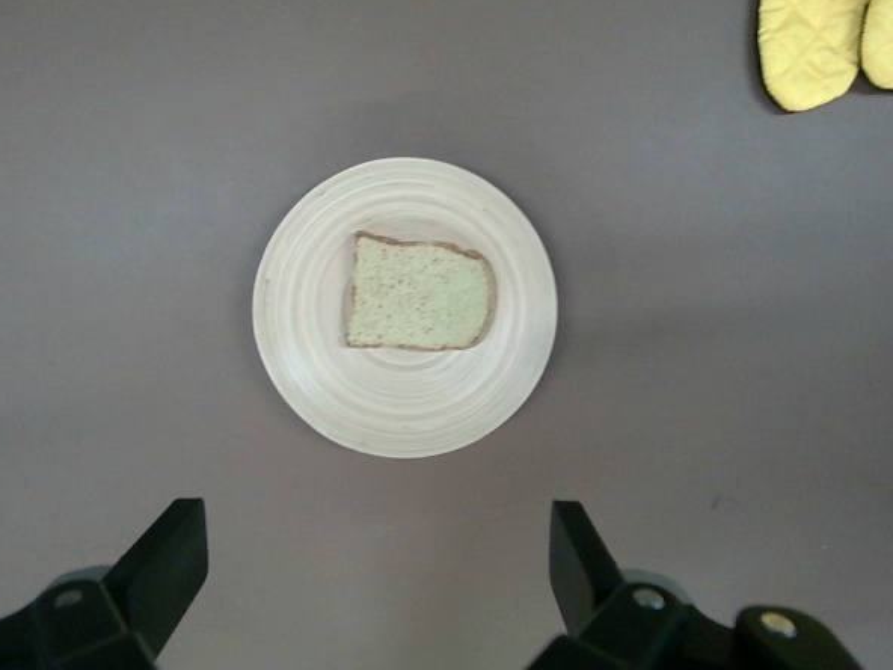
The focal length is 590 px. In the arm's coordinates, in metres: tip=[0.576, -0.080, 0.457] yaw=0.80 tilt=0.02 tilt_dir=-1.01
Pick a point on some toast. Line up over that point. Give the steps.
Toast: pixel (420, 293)
Spot straight below the gripper: (407, 328)
Error right in the picture ≈ 0.013 m
Error up in the picture ≈ 0.036 m
Picture right, in the arm's axes = (cos(yaw), sin(yaw)) = (cos(0.80), sin(0.80)) = (0.697, 0.717)
Picture up, in the arm's axes = (-sin(yaw), cos(yaw)) = (-0.717, 0.697)
Move = error right × picture right + error up × picture up = 0.013 × (0.697, 0.717) + 0.036 × (-0.717, 0.697) = (-0.017, 0.034) m
Goal = tip + move = (0.576, -0.080) + (-0.017, 0.034) = (0.559, -0.046) m
Length of the move = √((-0.017)² + 0.034²) = 0.038 m
Lined up before moving (within 0.02 m)? 0.038 ≥ 0.02, so no
